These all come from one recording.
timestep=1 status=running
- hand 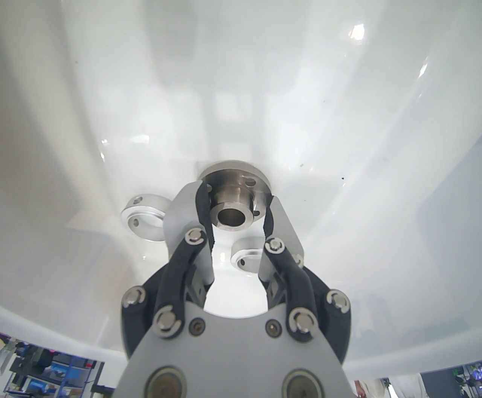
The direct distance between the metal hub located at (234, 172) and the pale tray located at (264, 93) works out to 46 millimeters.
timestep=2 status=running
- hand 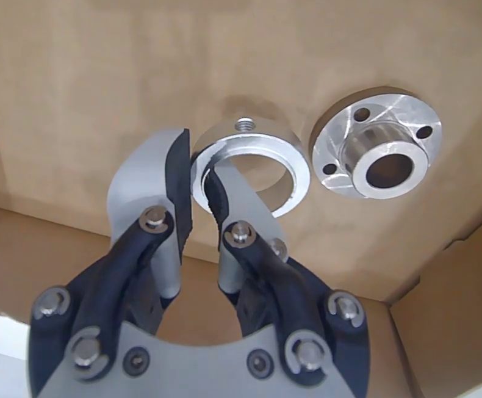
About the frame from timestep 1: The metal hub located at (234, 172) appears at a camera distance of 115 millimeters.
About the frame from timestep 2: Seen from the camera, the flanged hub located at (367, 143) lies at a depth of 125 millimeters.
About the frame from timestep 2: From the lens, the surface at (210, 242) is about 192 millimeters away.
